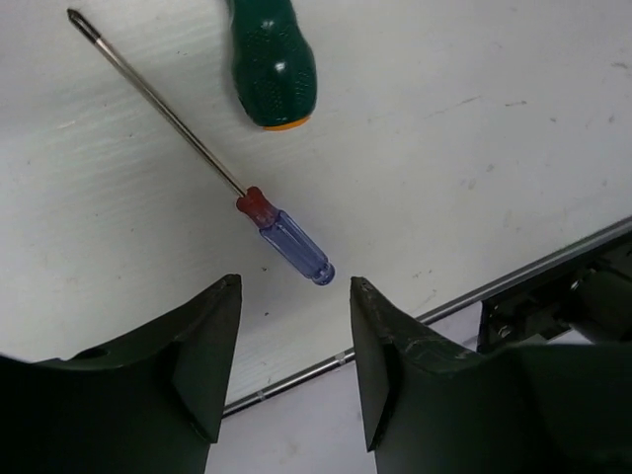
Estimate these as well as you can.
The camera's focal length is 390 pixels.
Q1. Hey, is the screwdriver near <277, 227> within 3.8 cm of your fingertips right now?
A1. no

